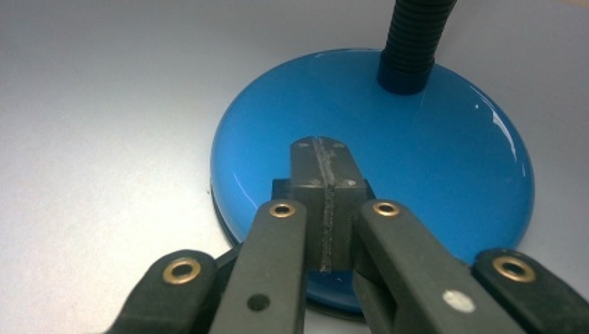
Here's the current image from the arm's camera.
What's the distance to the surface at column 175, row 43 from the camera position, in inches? 8.7 inches
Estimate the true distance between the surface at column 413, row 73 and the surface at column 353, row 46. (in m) 0.085 meters
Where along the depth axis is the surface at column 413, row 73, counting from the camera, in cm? 13.6 centimeters
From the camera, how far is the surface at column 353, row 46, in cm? 21.0 centimeters
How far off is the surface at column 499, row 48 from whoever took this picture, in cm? 20.8 centimeters
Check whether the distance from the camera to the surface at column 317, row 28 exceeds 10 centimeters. yes
